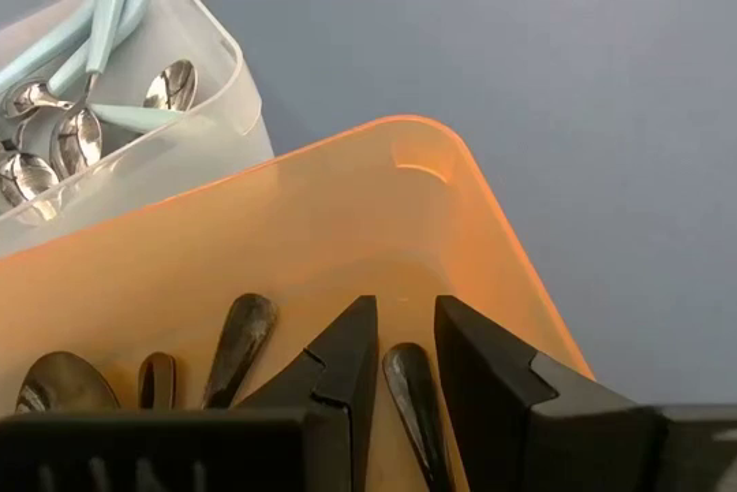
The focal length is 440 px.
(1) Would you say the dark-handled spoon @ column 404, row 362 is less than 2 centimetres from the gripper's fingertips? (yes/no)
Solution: No.
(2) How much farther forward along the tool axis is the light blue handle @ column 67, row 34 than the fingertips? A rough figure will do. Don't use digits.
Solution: Twenty centimetres.
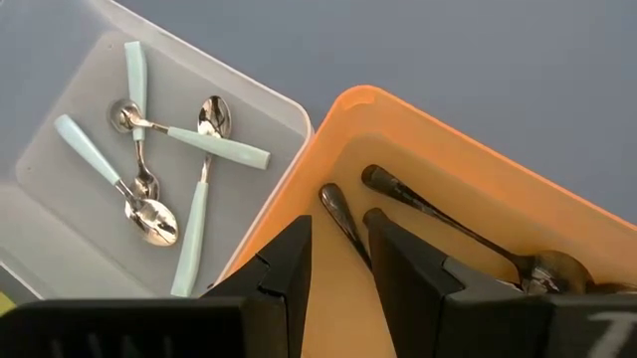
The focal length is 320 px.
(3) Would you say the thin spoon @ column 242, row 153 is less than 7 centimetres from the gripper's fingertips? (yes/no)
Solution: No.
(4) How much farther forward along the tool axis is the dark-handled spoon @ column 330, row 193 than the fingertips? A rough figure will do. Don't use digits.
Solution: Twelve centimetres.
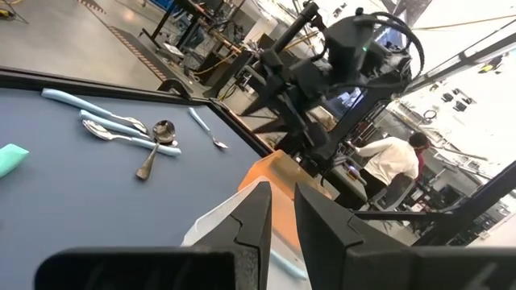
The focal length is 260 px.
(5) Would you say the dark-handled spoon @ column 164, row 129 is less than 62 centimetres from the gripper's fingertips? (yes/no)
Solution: Yes.
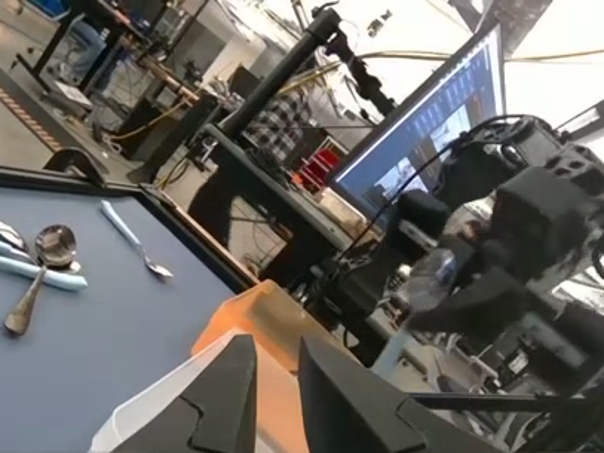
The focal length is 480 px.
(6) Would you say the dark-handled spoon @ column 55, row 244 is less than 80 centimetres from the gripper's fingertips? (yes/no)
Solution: Yes.
